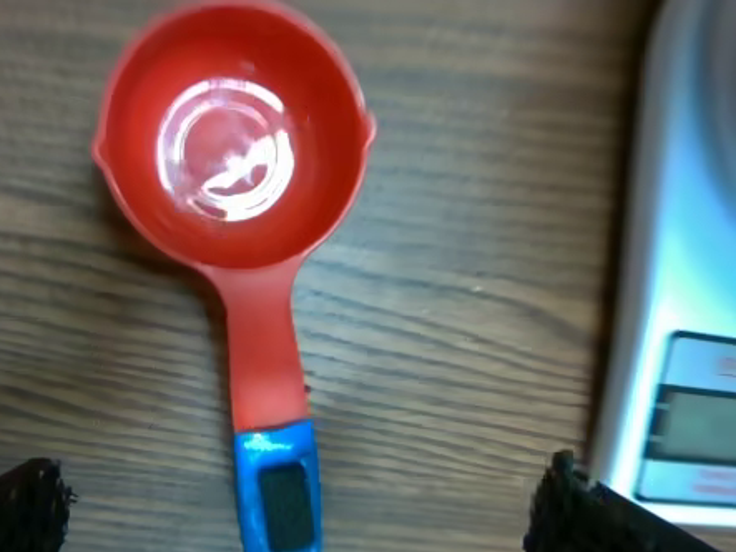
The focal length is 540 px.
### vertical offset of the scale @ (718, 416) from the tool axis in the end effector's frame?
down 3.7 centimetres

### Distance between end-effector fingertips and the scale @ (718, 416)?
15.3 centimetres

